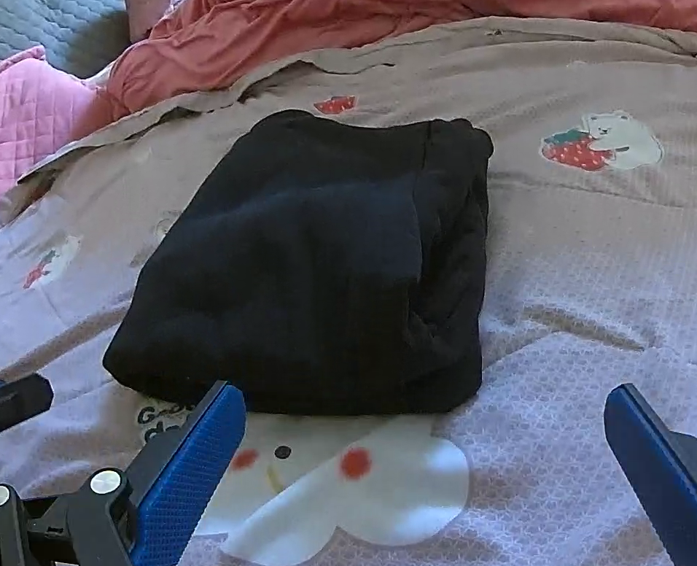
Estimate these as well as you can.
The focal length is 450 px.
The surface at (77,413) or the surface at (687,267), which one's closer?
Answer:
The surface at (687,267).
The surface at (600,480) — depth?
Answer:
125 mm.
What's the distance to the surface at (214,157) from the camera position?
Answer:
482 mm.
